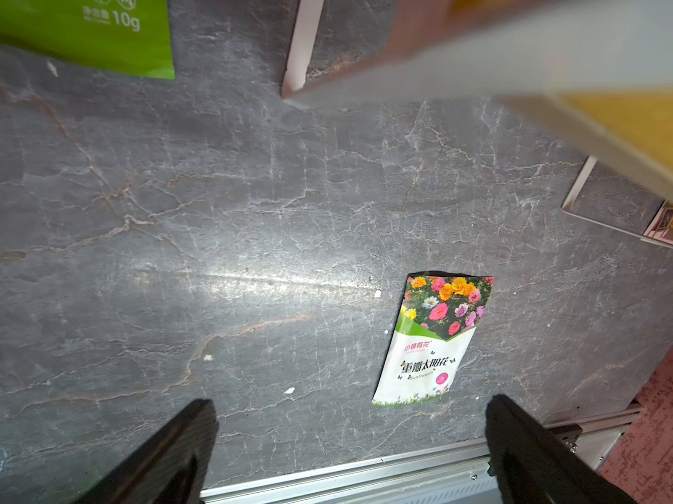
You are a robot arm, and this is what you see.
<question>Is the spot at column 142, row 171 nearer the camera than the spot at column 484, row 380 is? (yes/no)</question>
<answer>Yes</answer>
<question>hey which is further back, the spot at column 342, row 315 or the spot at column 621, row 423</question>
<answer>The spot at column 621, row 423</answer>
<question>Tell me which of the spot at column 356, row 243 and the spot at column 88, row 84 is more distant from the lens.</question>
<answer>The spot at column 356, row 243</answer>
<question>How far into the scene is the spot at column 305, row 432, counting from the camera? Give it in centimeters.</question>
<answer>29.0 cm</answer>
